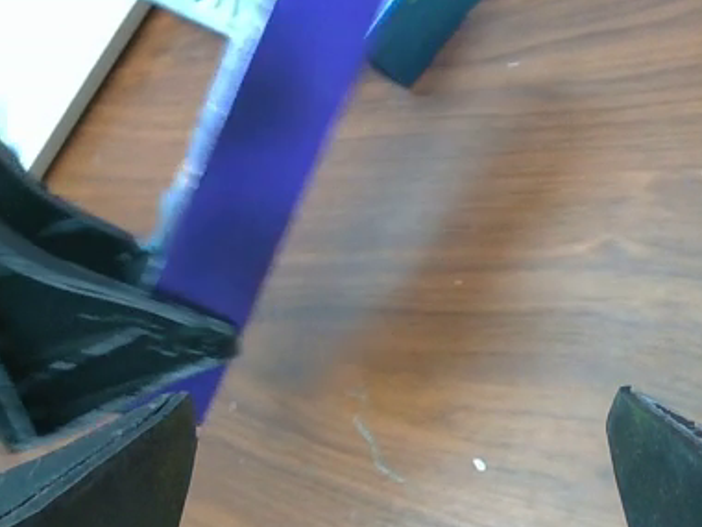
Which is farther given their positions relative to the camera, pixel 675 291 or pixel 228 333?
pixel 228 333

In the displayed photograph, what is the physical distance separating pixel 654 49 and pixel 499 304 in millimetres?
118

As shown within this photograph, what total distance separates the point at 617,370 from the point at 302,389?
158 mm

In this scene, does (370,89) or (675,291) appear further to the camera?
(370,89)

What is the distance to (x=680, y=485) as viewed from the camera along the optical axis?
0.105 metres

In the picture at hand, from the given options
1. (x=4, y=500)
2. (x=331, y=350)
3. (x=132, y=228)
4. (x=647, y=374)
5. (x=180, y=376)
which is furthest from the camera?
(x=132, y=228)

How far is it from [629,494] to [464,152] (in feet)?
0.724

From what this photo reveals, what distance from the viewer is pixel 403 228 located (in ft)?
1.122

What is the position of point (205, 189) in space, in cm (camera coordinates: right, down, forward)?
(-4.9, -2.5, 25.4)

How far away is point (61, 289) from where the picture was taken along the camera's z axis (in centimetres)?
24.6

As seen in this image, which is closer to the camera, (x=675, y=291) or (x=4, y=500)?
(x=4, y=500)

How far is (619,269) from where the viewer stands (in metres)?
0.267

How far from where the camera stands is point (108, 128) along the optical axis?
0.549 metres

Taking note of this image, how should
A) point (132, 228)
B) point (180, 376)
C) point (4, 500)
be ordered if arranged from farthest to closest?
point (132, 228)
point (180, 376)
point (4, 500)

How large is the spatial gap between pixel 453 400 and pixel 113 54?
0.397 metres

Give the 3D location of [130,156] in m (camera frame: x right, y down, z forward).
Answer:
(-0.151, -0.073, 0.517)

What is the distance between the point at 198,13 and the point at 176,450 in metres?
0.346

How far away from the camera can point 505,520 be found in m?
0.269

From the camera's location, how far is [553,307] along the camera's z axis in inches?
11.06

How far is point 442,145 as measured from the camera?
1.116ft

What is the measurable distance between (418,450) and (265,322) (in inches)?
4.73

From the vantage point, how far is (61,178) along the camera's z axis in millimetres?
574

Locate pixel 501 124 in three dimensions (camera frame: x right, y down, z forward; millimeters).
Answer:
(67, -61, 321)
